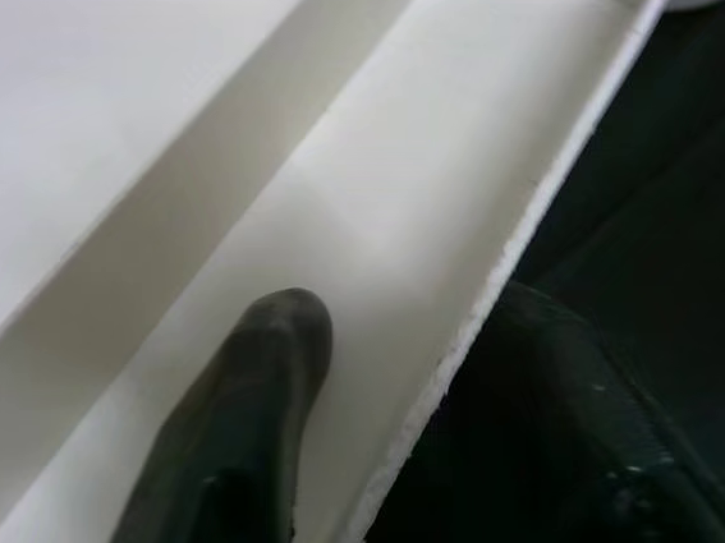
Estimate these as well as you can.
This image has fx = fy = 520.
What depth does the camera see the spot at pixel (x=344, y=155) at? Give it in centimetres. Round it.
around 14 cm
Give me the depth of the spot at pixel (x=455, y=69). Give it in centimetres. Round it.
around 14 cm
Where along the depth axis is the spot at pixel (x=256, y=390), counting from the camera? Give it in centimetres. Round it.
around 6 cm
